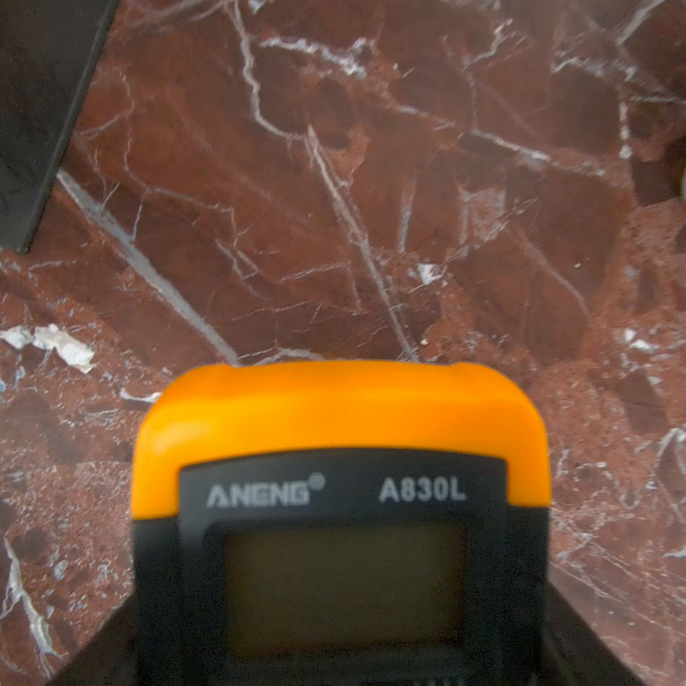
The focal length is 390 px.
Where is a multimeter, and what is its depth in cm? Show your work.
Pixel: (342, 491)
Endpoints: (133, 523), (547, 523)
Size in pixels = 547 − 133 = 414 px
Real size ≈ 6.4 cm
Distance from the camera = focal length × real size ÷ size in pixels = 390 × 6.4 ÷ 414 = 6.0 cm
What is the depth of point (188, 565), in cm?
5.7
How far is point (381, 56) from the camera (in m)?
0.20
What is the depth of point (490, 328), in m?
0.20
